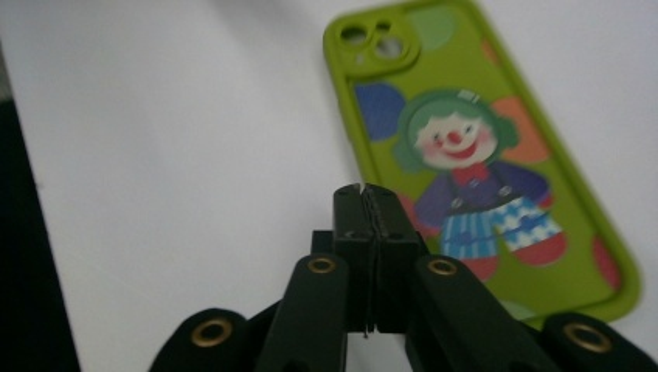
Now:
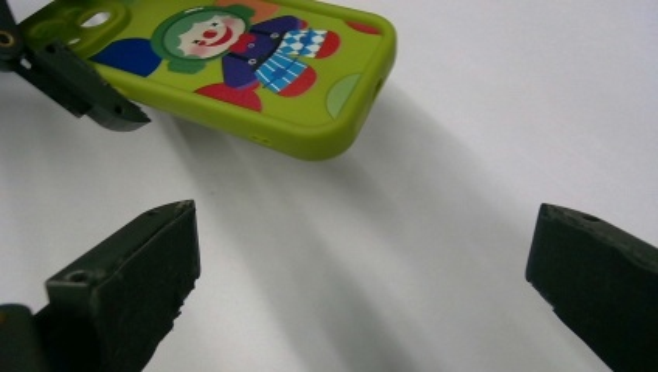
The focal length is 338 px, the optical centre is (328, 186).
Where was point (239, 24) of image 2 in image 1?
moved
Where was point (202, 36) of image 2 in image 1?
moved
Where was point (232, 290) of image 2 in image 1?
[315, 169]
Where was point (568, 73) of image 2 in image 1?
out of view
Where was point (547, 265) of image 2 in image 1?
on the gripper
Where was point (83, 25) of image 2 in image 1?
moved
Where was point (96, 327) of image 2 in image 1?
on the gripper
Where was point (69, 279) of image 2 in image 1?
on the gripper
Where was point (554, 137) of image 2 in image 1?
out of view
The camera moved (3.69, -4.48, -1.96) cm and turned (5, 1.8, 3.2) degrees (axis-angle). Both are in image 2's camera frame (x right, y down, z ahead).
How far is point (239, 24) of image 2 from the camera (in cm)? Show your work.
In image 1: it moved, so can't triangulate
Estimated depth ≈ 14.4 cm
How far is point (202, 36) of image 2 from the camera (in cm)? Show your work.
In image 1: it moved, so can't triangulate
Estimated depth ≈ 14.2 cm
